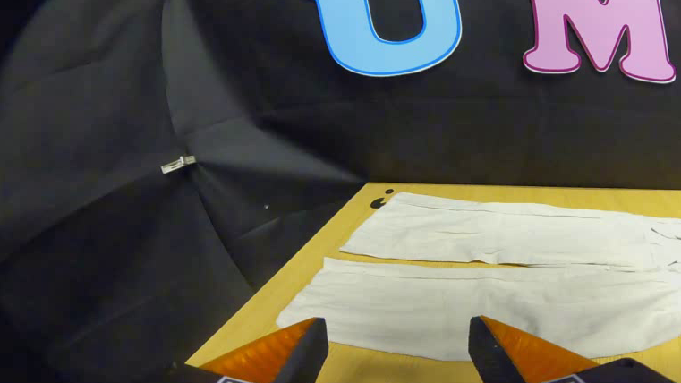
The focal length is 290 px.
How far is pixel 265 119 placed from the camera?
2.467 feet

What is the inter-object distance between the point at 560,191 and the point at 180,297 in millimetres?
1068

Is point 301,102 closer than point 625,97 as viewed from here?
No

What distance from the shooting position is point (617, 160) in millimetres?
395

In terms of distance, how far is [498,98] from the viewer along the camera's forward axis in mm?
462

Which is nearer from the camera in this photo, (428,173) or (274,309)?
(274,309)

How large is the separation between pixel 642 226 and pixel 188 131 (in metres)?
1.130

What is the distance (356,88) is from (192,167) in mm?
514

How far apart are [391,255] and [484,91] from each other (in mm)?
400

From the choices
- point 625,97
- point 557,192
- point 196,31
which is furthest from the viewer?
point 196,31

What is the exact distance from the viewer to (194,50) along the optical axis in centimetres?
67.2

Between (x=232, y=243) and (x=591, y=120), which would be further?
(x=232, y=243)

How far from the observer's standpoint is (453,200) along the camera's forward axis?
2.021 ft

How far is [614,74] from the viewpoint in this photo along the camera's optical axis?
0.304m

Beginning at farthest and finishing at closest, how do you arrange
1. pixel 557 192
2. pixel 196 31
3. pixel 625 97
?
1. pixel 196 31
2. pixel 557 192
3. pixel 625 97

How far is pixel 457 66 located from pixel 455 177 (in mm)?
303

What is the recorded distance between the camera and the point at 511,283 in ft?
1.176

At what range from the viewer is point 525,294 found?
0.328m

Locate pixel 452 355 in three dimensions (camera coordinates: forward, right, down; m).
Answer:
(0.284, 0.128, 0.236)

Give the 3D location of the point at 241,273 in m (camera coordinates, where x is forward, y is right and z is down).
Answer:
(0.825, -0.319, 0.282)

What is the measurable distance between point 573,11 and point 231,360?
2.180ft

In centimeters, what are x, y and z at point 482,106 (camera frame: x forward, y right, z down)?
(49.0, 27.2, -19.3)

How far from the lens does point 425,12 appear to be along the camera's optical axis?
1.378 ft
